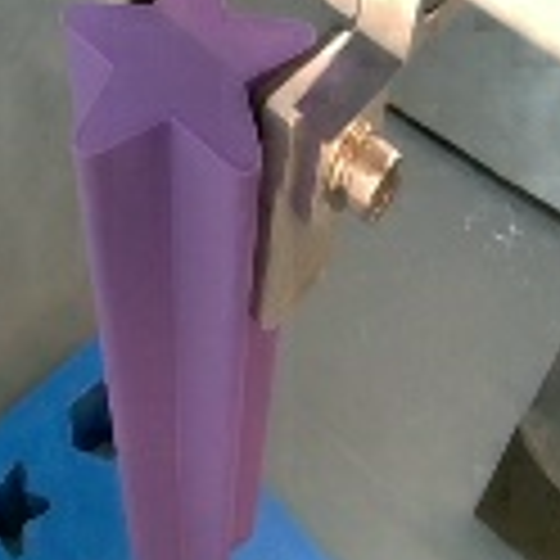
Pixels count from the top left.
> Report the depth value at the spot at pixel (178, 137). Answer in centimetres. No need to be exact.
Looks like 12 cm.
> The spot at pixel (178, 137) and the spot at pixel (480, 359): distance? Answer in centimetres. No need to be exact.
Around 44 cm, point to point.
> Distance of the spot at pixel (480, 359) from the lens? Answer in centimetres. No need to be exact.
The depth is 53 cm.
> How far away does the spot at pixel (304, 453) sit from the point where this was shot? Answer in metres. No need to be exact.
Maybe 0.47 m.
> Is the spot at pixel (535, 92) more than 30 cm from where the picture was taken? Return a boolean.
True
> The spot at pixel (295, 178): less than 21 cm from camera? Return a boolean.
True
